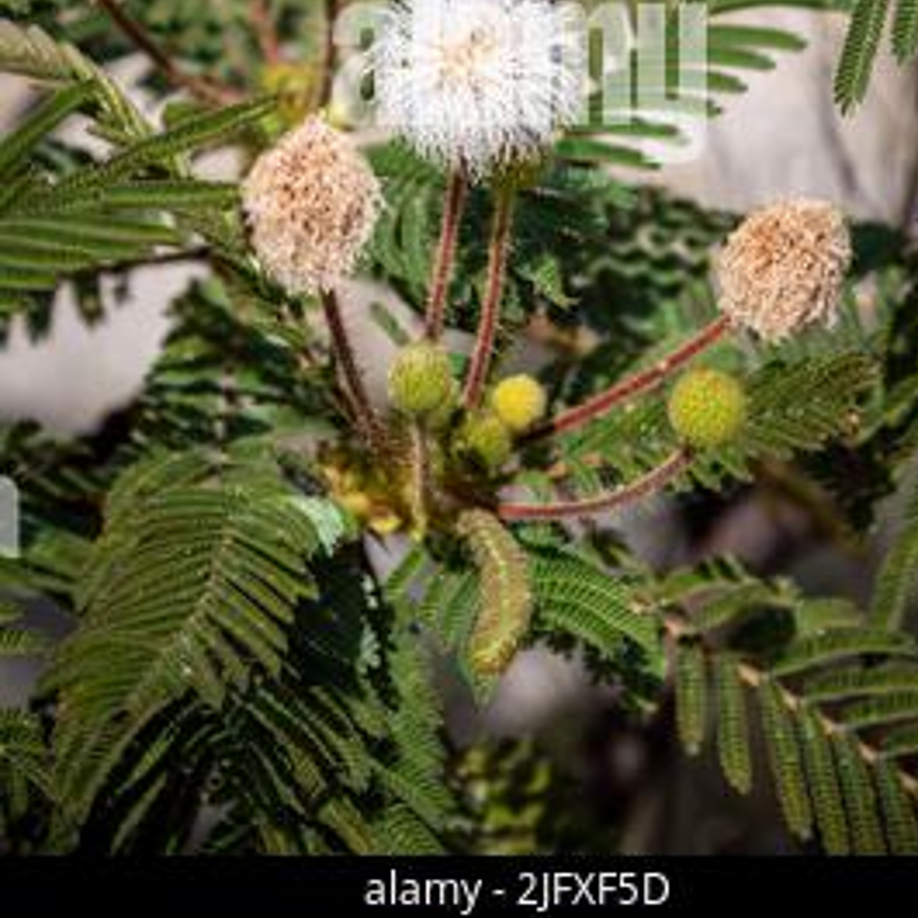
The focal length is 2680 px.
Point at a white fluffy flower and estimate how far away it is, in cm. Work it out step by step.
Location: (479, 64)
Edge pixels: (375, 98), (580, 29)
Apparent span = sqrt((580 - 375)^2 + (98 - 29)^2) = 216 px
Physical span ≈ 1.9 cm
Depth = focal length * physical span / apparent span = 2680 * 1.9 / 216 = 23.6 cm
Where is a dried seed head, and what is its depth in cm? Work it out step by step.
Location: (310, 206)
Edge pixels: (303, 292), (320, 119)
Apparent span = sqrt((320 - 303)^2 + (292 - 119)^2) = 174 px
Physical span ≈ 1.5 cm
Depth = focal length * physical span / apparent span = 2680 * 1.5 / 174 = 23.1 cm
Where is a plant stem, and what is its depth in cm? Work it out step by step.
Location: (490, 299)
Edge pixels: (472, 407), (507, 185)
Apparent span = sqrt((507 - 472)^2 + (407 - 185)^2) = 225 px
Physical span ≈ 2.0 cm
Depth = focal length * physical span / apparent span = 2680 * 2.0 / 225 = 23.8 cm
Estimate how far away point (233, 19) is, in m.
0.303
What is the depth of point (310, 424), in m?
0.263
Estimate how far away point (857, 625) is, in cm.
25.8
